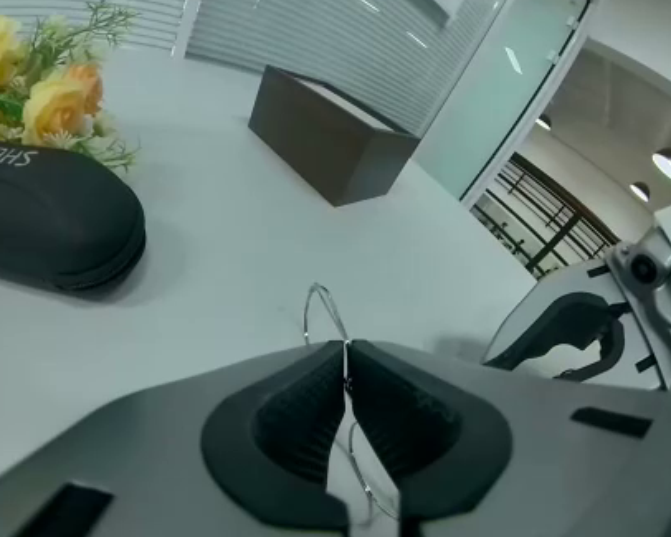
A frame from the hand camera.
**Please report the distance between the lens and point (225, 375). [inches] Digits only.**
3.1

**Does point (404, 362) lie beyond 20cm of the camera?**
No.

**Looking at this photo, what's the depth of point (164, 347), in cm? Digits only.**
11.5

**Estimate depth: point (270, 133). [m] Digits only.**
0.295

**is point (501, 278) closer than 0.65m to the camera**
Yes.

